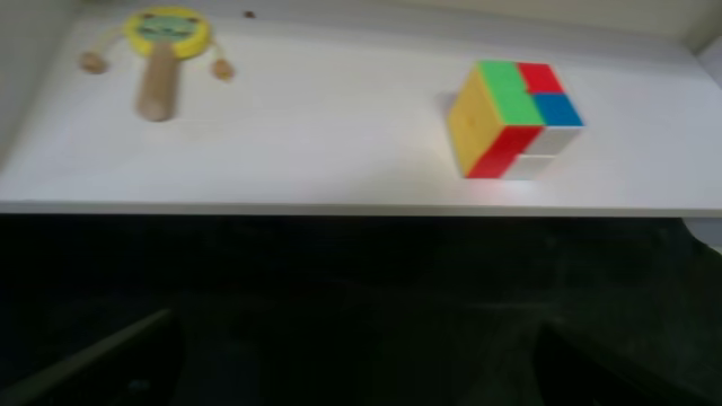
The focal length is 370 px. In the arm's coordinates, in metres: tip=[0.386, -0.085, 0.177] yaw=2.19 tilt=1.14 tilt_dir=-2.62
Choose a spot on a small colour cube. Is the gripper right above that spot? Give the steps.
Small colour cube: at (514, 122)
Going straight down, the gripper lands at: (324, 375)
Gap right in the image ≈ 0.089 m
Gap up in the image ≈ 0.123 m
Image right, in the arm's axes = (cos(yaw), sin(yaw)) = (cos(2.19), sin(2.19)) = (-0.580, 0.814)
Image up, in the arm's axes = (-sin(yaw), cos(yaw)) = (-0.814, -0.580)
Move = gap right × image right + gap up × image up = 0.089 × (-0.580, 0.814) + 0.123 × (-0.814, -0.580) = (-0.152, 0.001) m
New position = tip + move = (0.386, -0.085) + (-0.152, 0.001) = (0.234, -0.084) m
Length of the move = √((-0.152)² + 0.001²) = 0.152 m
Lined up (within 0.02 m)? 0.152 ≥ 0.02, so no
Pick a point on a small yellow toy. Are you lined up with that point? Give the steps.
Small yellow toy: at (166, 32)
Going straight down, the gripper lands at: (324, 375)
Gap right in the image ≈ -0.139 m
Gap up in the image ≈ 0.216 m
Image right, in the arm's axes = (cos(yaw), sin(yaw)) = (cos(2.19), sin(2.19)) = (-0.580, 0.814)
Image up, in the arm's axes = (-sin(yaw), cos(yaw)) = (-0.814, -0.580)
Move = gap right × image right + gap up × image up = -0.139 × (-0.580, 0.814) + 0.216 × (-0.814, -0.580) = (-0.095, -0.238) m
New position = tip + move = (0.386, -0.085) + (-0.095, -0.238) = (0.291, -0.323) m
Length of the move = √((-0.095)² + (-0.238)²) = 0.256 m
Lined up (within 0.02 m)? 0.256 ≥ 0.02, so no
